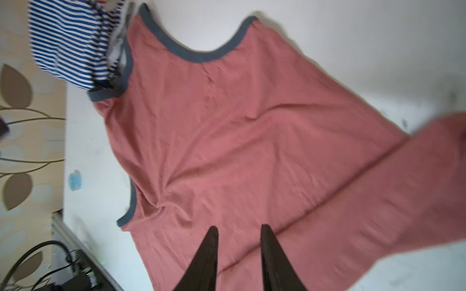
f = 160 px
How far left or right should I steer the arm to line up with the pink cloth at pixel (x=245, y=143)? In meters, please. right 0.013
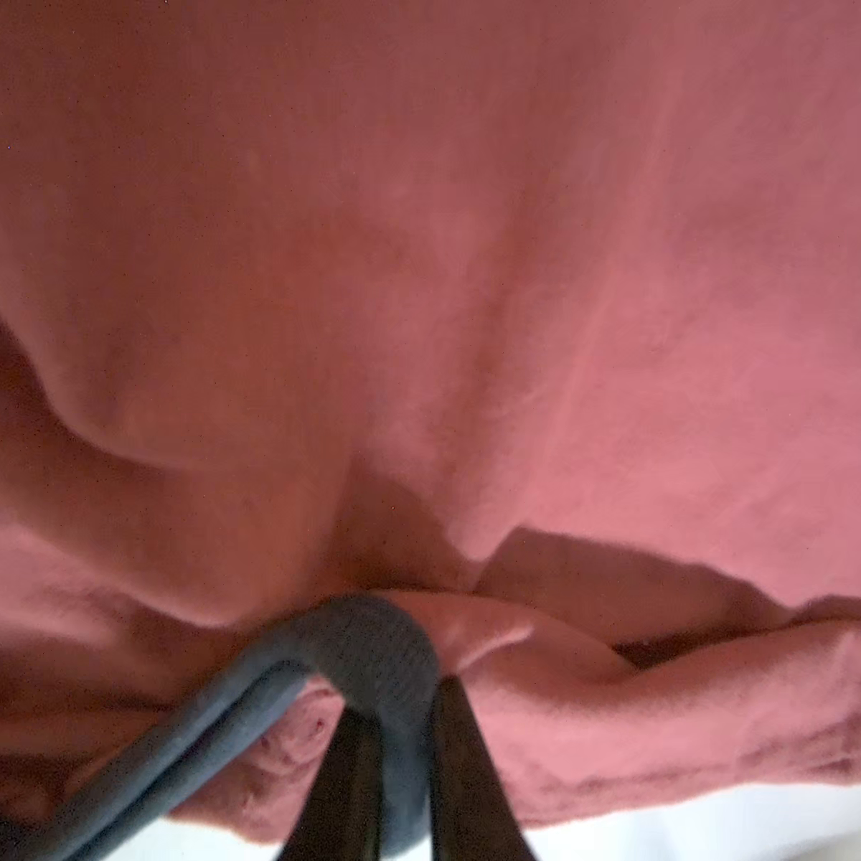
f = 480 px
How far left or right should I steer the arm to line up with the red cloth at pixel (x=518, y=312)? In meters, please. right 0.019
